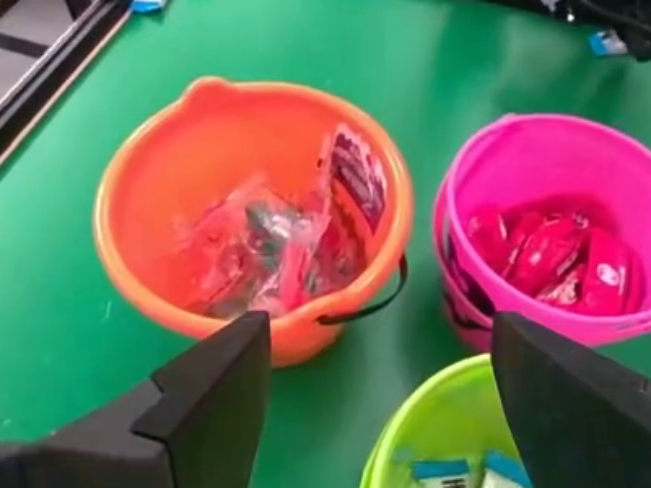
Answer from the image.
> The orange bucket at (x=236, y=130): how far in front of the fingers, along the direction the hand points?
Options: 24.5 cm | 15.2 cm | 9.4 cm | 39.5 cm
24.5 cm
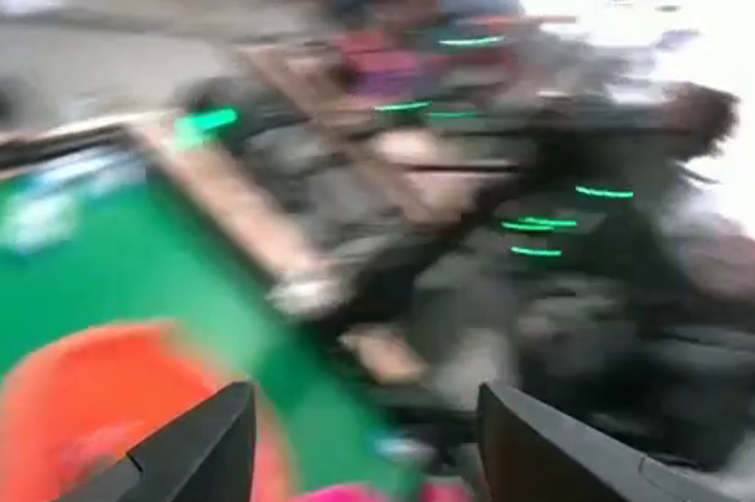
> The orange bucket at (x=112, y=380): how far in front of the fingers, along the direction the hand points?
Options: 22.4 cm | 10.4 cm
22.4 cm
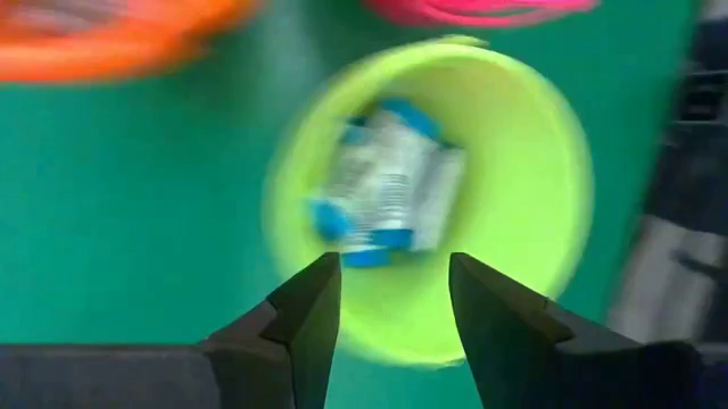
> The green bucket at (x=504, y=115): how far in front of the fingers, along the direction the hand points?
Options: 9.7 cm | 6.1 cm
9.7 cm
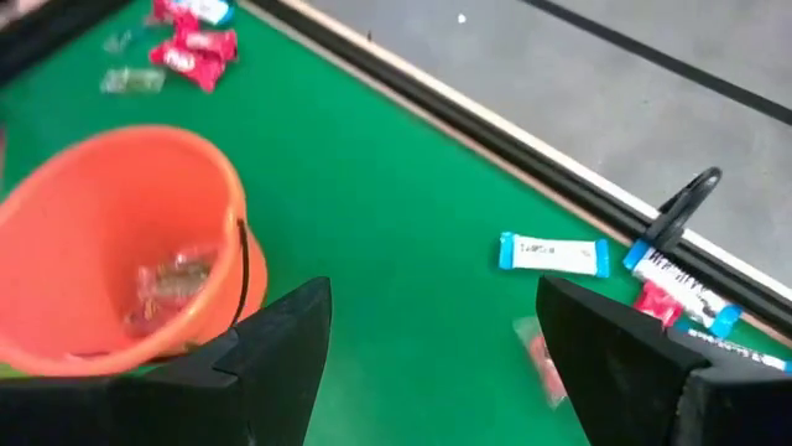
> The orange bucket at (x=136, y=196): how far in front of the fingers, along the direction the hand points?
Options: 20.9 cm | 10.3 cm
20.9 cm
